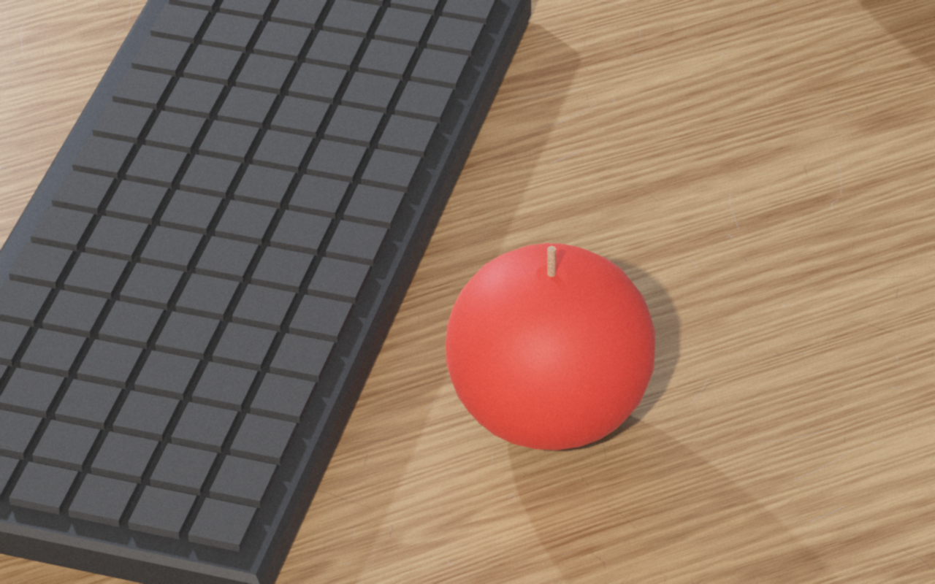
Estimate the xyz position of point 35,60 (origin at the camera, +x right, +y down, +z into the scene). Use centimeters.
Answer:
(-15.3, -8.2, 124.1)

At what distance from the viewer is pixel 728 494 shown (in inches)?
42.43

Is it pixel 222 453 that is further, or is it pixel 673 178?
pixel 673 178

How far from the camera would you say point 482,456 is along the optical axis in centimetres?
109.1

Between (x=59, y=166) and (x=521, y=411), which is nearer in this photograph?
(x=521, y=411)

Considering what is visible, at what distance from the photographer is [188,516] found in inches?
41.38

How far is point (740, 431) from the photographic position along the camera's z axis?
109.8 centimetres

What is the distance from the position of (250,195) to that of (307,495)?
0.13 m

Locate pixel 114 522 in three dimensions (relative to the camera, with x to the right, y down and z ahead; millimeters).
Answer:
(-105, 69, 1049)

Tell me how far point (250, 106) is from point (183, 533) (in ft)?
0.65

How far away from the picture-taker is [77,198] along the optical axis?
3.801 ft

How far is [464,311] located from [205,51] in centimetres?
19.4

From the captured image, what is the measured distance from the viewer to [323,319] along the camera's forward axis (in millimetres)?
1114

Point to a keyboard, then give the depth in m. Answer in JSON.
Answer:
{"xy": [225, 271], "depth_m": 1.131}

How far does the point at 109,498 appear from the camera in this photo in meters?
1.05

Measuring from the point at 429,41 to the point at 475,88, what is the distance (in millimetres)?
28

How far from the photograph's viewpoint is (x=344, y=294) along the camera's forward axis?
112.2 cm

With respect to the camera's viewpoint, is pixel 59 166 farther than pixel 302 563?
Yes
